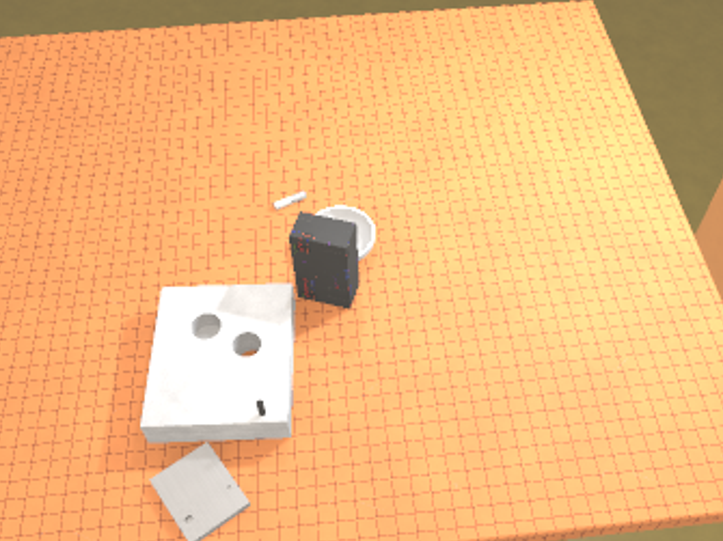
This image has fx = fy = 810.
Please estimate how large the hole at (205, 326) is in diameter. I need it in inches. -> 1.3 inches
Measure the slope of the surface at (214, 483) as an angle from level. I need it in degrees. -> 0°
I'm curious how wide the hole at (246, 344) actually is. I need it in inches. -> 1.3 inches
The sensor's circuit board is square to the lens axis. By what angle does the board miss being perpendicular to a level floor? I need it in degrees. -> 53°
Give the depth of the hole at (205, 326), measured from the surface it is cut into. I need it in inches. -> 0.9 inches
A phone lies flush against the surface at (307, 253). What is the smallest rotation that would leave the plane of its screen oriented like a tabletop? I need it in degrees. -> 90°
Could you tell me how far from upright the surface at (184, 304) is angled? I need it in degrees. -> 90°
